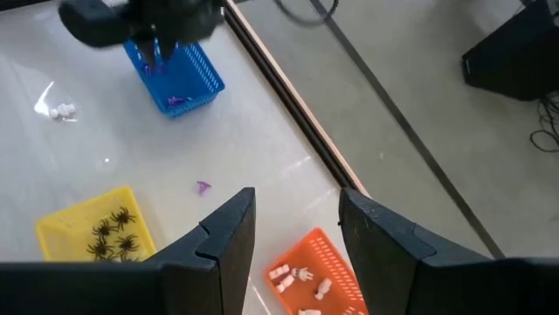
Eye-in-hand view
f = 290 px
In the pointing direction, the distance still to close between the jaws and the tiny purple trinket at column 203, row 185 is 32.7 centimetres.
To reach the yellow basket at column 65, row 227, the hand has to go left.
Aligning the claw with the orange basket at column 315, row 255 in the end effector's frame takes 5.2 centimetres to the right and 26.6 centimetres down.
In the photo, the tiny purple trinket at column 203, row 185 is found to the left of the gripper.
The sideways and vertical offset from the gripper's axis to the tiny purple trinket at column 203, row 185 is 13.5 centimetres to the left and 15.4 centimetres down.
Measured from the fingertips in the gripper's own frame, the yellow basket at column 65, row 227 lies 30.0 centimetres to the left, 17.0 centimetres down and 22.6 centimetres forward.
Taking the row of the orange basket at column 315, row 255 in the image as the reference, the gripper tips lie above it.
